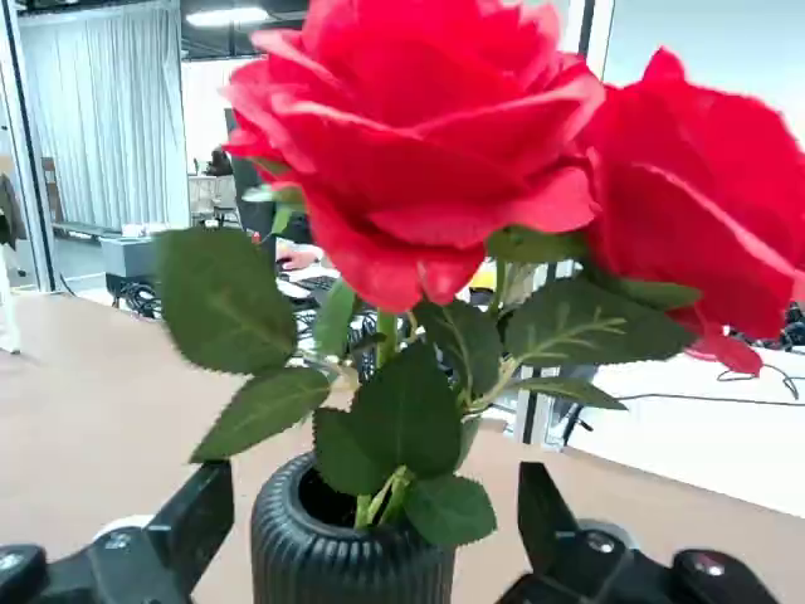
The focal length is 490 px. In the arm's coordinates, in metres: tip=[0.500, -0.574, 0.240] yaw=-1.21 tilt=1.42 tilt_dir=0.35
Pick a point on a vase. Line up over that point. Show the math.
Vase: pixel (341, 559)
Going straight down, the gripper lands at: (372, 586)
Error right in the picture ≈ -0.013 m
Error up in the picture ≈ 0.009 m
Picture right, in the arm's axes = (cos(yaw), sin(yaw)) = (cos(-1.21), sin(-1.21)) = (0.353, -0.936)
Picture up, in the arm's axes = (-sin(yaw), cos(yaw)) = (0.936, 0.353)
Move = error right × picture right + error up × picture up = -0.013 × (0.353, -0.936) + 0.009 × (0.936, 0.353) = (0.004, 0.015) m
New position = tip + move = (0.500, -0.574) + (0.004, 0.015) = (0.504, -0.559) m
Length of the move = √(0.004² + 0.015²) = 0.016 m
Lined up before moving (within 0.02 m)? 0.016 < 0.02, so yes
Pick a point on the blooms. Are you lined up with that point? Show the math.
Blooms: pixel (428, 165)
Going straight down, the gripper lands at: (372, 586)
Error right in the picture ≈ 0.008 m
Error up in the picture ≈ -0.021 m, ignoring height (the point only appears above the landing spot because of the viewpoint)
Picture right, in the arm's axes = (cos(yaw), sin(yaw)) = (cos(-1.21), sin(-1.21)) = (0.353, -0.936)
Picture up, in the arm's axes = (-sin(yaw), cos(yaw)) = (0.936, 0.353)
Move = error right × picture right + error up × picture up = 0.008 × (0.353, -0.936) + (-0.021) × (0.936, 0.353) = (-0.017, -0.015) m
New position = tip + move = (0.500, -0.574) + (-0.017, -0.015) = (0.483, -0.589) m
Length of the move = √((-0.017)² + (-0.015)²) = 0.023 m
Lined up (within 0.02 m)? 0.023 ≥ 0.02, so no
